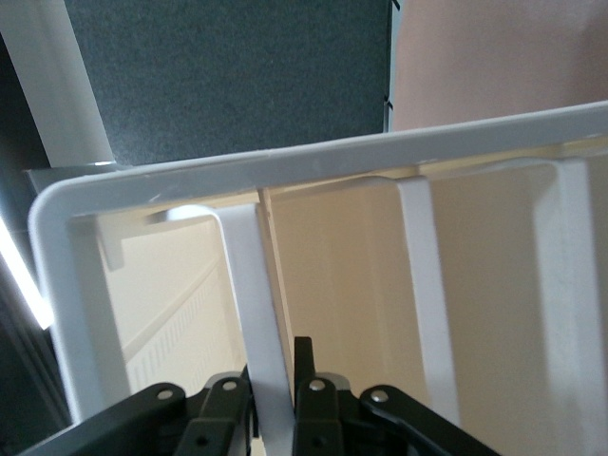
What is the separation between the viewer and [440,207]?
15.7 centimetres

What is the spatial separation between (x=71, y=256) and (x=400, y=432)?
0.12 metres

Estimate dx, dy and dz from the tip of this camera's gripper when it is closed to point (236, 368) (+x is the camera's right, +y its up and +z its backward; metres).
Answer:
(-0.059, -0.071, -0.195)

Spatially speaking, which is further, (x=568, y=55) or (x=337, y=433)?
(x=568, y=55)

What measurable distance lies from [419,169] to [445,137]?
0.02 metres

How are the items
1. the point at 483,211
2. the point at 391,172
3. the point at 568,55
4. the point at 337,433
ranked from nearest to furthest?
the point at 337,433, the point at 391,172, the point at 483,211, the point at 568,55

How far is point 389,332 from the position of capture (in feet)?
0.60

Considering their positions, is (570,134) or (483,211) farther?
(483,211)

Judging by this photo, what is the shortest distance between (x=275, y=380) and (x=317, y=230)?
0.07 m

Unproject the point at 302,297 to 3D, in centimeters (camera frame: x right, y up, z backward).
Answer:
(-0.2, -3.2, -17.7)

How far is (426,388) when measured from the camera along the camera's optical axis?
151mm

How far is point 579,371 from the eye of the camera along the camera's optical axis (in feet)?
0.53

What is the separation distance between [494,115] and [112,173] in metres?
0.34

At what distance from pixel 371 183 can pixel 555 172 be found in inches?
3.10

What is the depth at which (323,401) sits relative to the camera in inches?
4.31

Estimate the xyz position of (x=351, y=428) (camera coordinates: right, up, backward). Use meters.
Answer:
(0.013, -0.058, -0.108)

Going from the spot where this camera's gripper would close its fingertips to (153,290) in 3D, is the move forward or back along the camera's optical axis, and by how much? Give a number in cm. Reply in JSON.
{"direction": "forward", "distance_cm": 4.4}

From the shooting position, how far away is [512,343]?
184mm

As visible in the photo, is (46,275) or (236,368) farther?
(236,368)

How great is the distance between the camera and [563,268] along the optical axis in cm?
16.1

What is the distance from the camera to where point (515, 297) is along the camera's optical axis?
180 mm

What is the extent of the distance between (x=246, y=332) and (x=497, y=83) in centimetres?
33.2

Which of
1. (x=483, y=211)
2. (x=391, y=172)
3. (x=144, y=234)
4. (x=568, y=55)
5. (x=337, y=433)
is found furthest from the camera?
(x=568, y=55)

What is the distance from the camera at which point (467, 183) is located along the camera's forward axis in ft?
0.53

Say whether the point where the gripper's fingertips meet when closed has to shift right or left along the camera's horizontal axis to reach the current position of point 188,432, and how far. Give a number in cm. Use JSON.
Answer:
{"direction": "left", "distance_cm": 1.8}

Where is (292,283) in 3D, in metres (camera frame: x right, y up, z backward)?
(-0.007, -0.025, -0.177)

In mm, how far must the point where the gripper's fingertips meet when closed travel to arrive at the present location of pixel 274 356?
45
